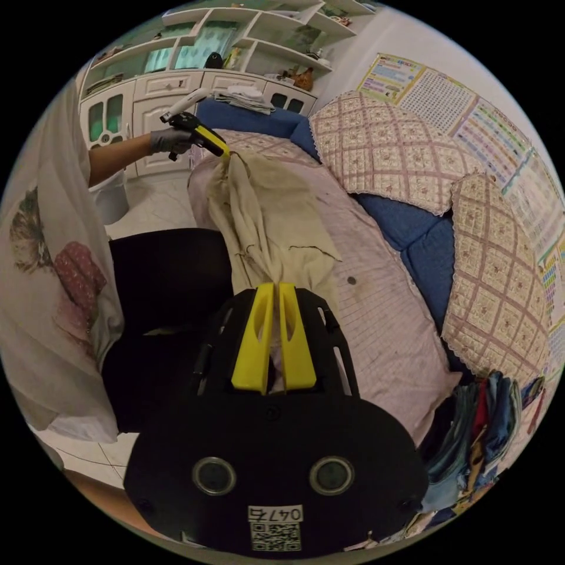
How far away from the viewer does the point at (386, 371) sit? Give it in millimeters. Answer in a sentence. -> From where the picture was taken, the point at (386, 371) is about 351 millimeters away.
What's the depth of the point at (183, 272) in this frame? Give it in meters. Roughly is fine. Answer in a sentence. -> The depth of the point at (183, 272) is 0.27 meters.
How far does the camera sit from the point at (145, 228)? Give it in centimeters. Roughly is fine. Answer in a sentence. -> Relative to the camera, the point at (145, 228) sits at a depth of 91 centimeters.
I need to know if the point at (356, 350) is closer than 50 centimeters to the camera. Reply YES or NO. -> YES.
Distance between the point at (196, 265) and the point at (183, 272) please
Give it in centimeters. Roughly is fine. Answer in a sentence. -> The actual distance between the point at (196, 265) and the point at (183, 272) is close to 3 centimeters.
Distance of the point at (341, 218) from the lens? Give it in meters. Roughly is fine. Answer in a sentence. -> The point at (341, 218) is at a depth of 0.58 meters.
